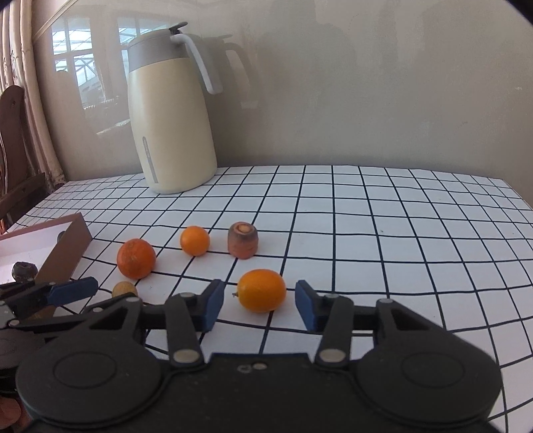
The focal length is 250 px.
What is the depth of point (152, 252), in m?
0.235
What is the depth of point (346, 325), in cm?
7.1
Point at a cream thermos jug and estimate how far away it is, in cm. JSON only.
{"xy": [171, 128], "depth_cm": 33.6}
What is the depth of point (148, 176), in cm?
38.4
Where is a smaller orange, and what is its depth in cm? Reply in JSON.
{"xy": [195, 241], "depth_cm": 24.3}
